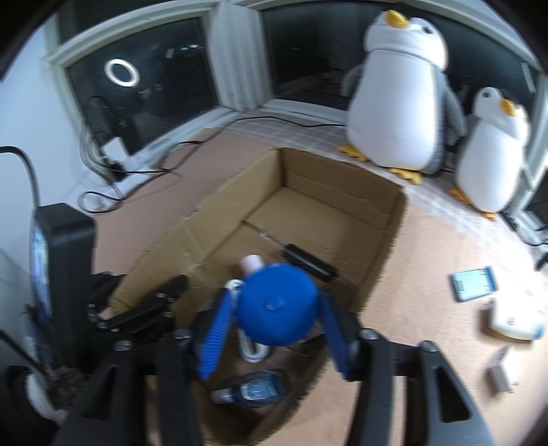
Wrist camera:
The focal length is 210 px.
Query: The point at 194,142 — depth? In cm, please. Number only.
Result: 42.4
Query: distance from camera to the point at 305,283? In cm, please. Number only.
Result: 11.2
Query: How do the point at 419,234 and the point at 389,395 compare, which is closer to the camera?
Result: point at 389,395
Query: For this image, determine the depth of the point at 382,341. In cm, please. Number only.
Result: 6.8
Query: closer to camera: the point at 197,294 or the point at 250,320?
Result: point at 250,320
